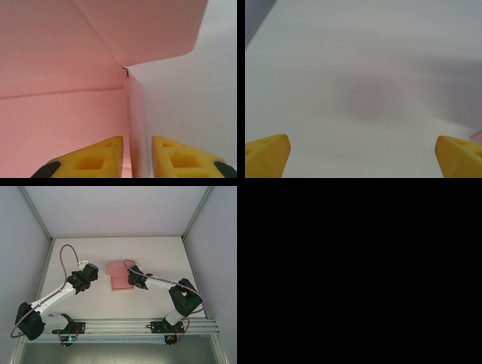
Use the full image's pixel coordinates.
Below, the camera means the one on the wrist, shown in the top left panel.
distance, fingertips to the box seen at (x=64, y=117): 7.2 cm
